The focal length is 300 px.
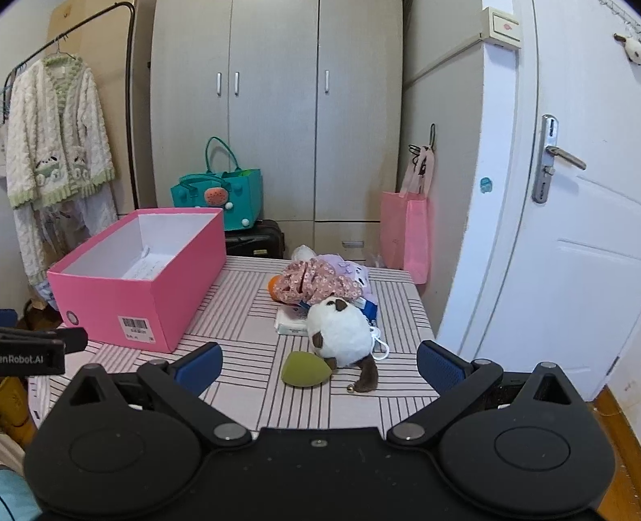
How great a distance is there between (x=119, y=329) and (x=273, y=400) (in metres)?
0.226

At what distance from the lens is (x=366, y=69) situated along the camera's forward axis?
1047 millimetres

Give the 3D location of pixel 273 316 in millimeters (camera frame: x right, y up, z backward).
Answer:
(-70, -83, -443)

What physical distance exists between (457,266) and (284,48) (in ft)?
3.357

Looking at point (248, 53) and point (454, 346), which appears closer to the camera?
point (454, 346)

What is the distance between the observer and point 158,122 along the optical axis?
1.054 metres

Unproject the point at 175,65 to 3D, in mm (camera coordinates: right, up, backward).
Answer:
(-593, 816, -959)

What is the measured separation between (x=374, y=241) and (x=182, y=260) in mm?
1091

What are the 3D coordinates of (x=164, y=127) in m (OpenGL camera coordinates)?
(-0.651, 0.568, -1.067)

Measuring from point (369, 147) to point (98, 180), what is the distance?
3.971 ft

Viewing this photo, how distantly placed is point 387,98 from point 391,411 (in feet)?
3.875

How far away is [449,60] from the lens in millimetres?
680

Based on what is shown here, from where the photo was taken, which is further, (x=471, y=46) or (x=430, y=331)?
(x=471, y=46)

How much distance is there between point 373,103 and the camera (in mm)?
1113

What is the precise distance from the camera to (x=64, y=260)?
13.25 inches

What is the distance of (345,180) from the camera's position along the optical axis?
124.6 cm

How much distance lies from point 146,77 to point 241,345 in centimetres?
140.5

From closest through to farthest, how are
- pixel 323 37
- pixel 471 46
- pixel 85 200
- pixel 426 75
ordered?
pixel 471 46
pixel 426 75
pixel 323 37
pixel 85 200

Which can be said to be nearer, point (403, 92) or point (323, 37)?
point (323, 37)

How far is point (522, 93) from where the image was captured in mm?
503

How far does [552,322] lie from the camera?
2.392 ft

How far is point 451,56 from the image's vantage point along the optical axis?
0.651m

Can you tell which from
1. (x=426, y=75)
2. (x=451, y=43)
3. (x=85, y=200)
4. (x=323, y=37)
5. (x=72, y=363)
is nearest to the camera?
(x=72, y=363)
